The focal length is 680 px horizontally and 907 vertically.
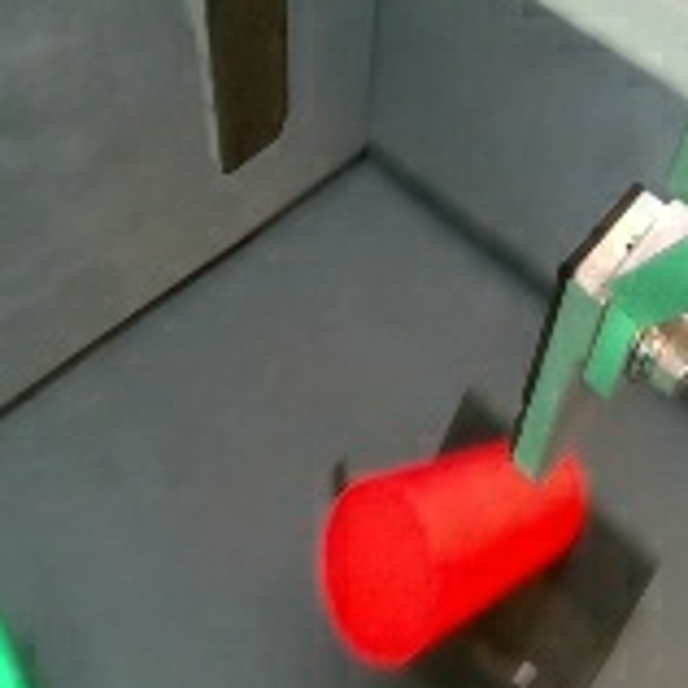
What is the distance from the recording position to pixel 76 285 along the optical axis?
1.467ft

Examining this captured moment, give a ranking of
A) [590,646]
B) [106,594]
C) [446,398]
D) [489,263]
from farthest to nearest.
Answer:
1. [489,263]
2. [446,398]
3. [106,594]
4. [590,646]

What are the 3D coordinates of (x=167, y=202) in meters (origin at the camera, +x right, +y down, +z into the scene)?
(-0.123, -0.074, 0.481)

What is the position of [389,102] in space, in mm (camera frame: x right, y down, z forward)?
(37, -146, 563)

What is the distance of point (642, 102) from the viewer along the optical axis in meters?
0.46

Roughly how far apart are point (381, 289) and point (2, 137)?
25.7cm

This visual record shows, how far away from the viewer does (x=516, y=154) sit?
501 mm

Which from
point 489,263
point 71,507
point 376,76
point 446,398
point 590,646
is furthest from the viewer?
point 376,76

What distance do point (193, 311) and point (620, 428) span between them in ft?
0.94

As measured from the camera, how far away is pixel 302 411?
0.43 meters

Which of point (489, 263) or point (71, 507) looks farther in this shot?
point (489, 263)

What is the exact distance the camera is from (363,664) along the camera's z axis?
33.6 cm

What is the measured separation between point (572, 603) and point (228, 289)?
0.28 m

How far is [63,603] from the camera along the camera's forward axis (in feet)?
1.17

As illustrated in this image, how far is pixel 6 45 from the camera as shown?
0.43m

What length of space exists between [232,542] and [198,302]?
0.15 metres

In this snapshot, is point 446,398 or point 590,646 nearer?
point 590,646

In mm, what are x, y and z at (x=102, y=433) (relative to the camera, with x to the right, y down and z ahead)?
(-150, 42, 418)

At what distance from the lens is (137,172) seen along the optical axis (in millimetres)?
471

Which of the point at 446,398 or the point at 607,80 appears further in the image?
the point at 607,80

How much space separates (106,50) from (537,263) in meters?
0.31

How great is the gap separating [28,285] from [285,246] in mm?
180

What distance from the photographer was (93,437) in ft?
1.37
